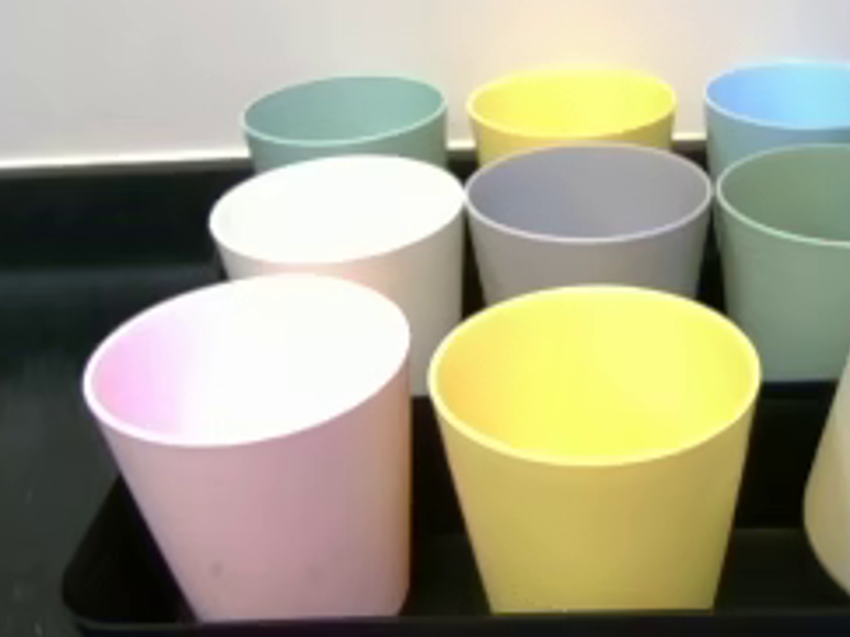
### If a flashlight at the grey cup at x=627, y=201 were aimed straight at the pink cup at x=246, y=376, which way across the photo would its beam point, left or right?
left

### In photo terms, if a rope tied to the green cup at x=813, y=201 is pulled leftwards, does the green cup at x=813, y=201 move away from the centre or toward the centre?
toward the centre

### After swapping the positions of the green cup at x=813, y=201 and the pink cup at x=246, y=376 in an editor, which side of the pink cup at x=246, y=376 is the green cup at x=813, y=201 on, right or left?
left

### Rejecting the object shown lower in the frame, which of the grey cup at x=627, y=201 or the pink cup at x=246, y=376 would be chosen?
the grey cup

